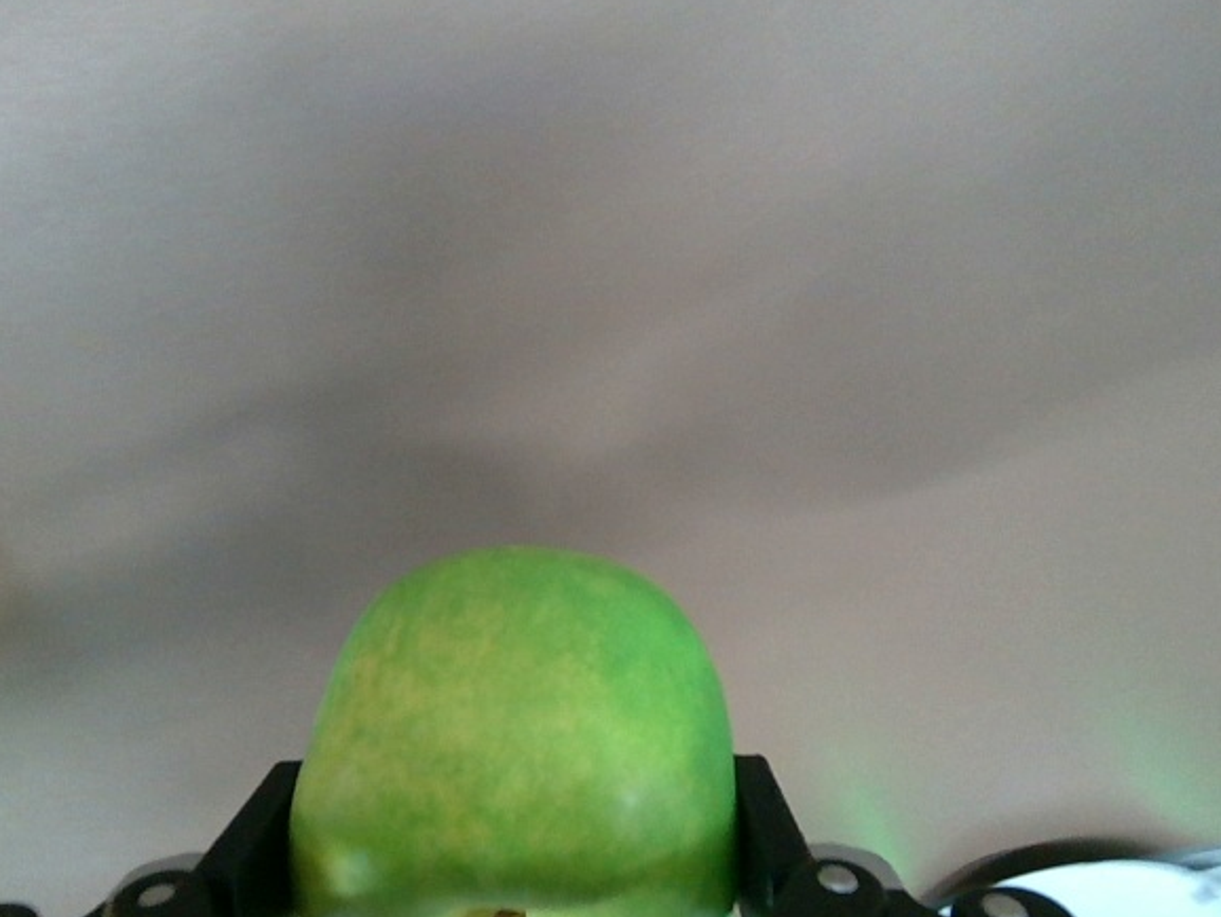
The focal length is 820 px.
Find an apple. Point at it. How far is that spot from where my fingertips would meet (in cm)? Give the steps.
Where the fingertips would meet: at (521, 782), depth ≈ 16.4 cm
Apple: at (512, 818), depth ≈ 11.4 cm
Forward = object depth − fingertip depth = 11.4 − 16.4 = -5.0 cm
Right of the fingertips ≈ 0.2 cm
Down from the fingertips ≈ -1.3 cm
Straight-line distance = √(forward² + right² + down²) = √((-5.0)² + 0.2² + (-1.3)²) = 5.2 cm
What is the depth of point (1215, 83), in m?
0.186
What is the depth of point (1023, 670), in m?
0.313
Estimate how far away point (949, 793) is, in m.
0.364
